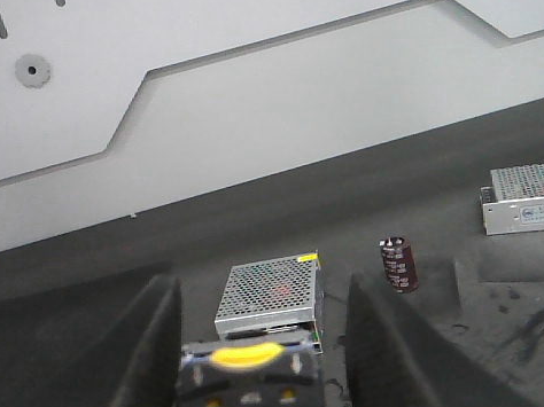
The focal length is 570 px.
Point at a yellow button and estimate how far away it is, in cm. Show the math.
Position in the image: (249, 355)
Edge pixels: (211, 361), (280, 352)
Size in pixels = √((280 - 211)² + (361 - 352)²) = 70 px
Physical size ≈ 1.3 cm
Depth = focal length · physical size / size in pixels = 570 · 1.3 / 70 = 10.6 cm
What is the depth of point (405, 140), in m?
1.017
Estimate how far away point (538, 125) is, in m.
0.923
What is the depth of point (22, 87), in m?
0.901
